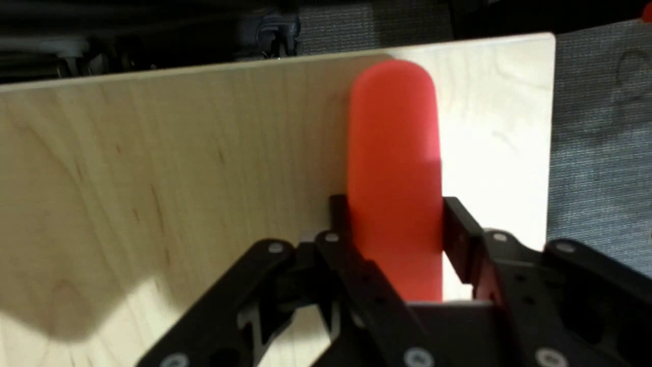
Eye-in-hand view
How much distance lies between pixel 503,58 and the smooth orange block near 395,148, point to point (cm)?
6.9
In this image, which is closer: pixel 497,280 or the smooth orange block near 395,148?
pixel 497,280
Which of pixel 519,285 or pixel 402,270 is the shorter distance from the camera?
pixel 519,285
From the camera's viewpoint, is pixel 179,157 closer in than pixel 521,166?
Yes.
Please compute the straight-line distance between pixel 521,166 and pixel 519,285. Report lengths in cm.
10.2
